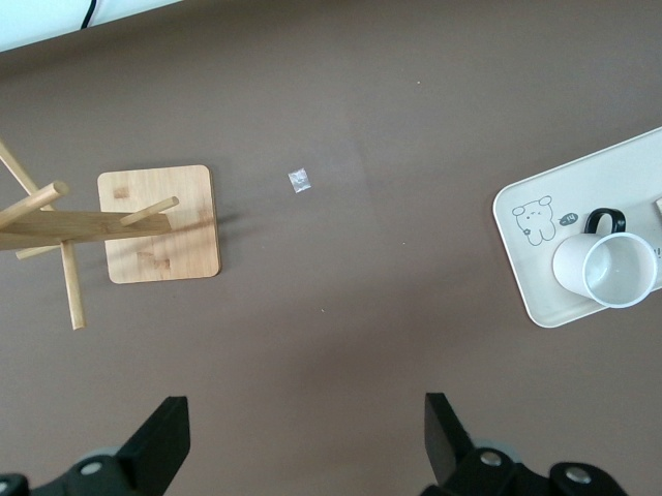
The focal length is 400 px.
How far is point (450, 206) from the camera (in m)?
0.57
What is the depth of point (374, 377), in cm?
59.3
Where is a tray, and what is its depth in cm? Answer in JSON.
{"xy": [543, 209], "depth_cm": 57.3}
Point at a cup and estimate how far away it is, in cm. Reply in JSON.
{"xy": [610, 269], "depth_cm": 58.0}
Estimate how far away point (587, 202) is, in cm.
57.2
